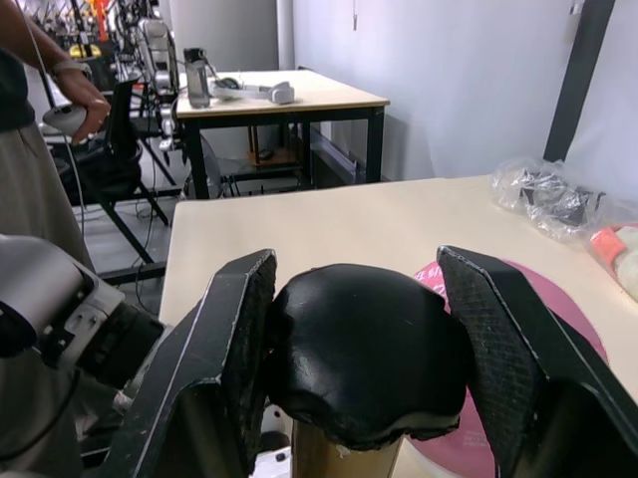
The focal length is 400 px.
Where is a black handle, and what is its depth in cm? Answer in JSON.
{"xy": [364, 354], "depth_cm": 7.0}
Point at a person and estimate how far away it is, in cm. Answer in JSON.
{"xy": [35, 170], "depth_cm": 75.5}
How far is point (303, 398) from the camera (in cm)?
6.7
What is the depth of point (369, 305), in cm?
7.9
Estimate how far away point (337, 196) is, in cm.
80.7
